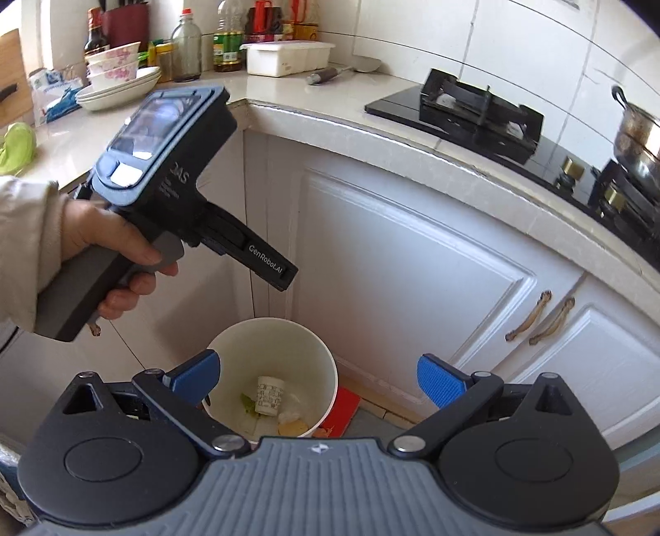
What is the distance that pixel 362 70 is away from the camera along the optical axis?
0.681m

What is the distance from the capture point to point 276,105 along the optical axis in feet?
1.312

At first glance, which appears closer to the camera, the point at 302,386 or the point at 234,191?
the point at 234,191

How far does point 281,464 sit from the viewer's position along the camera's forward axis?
0.049m

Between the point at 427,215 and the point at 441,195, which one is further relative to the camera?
the point at 427,215

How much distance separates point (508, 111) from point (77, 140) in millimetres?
719

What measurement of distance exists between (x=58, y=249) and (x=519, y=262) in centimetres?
53.3

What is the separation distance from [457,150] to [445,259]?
0.190m

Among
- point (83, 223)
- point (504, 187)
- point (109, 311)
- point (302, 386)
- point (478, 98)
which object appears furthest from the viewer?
point (302, 386)

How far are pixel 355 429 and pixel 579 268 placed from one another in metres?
0.779

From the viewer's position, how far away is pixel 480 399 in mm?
67

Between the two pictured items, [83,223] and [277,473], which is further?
[83,223]

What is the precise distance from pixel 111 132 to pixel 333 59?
2.408 feet

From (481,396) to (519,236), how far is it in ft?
1.340

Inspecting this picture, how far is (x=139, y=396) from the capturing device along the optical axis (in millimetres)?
70

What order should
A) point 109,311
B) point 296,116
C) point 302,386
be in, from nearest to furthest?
point 109,311 < point 296,116 < point 302,386

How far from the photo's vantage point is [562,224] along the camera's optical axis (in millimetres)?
299

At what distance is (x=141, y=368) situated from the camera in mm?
556

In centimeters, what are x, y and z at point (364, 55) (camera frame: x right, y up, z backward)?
(12.9, 67.6, -72.1)

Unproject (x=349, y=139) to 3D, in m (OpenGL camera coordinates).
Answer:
(0.039, 0.195, -0.385)

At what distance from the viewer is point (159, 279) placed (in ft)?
1.692

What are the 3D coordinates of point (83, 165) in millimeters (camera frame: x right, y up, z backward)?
(-266, 132, -250)

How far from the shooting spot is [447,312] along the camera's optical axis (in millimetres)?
551
